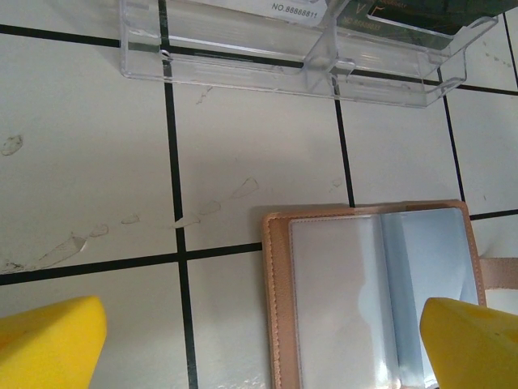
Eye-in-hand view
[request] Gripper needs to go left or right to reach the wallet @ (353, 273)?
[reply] Right.
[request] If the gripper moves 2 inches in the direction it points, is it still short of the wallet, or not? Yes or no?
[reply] Yes.
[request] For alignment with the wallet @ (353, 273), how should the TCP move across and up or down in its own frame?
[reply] 2.0 inches right and 1.6 inches down.
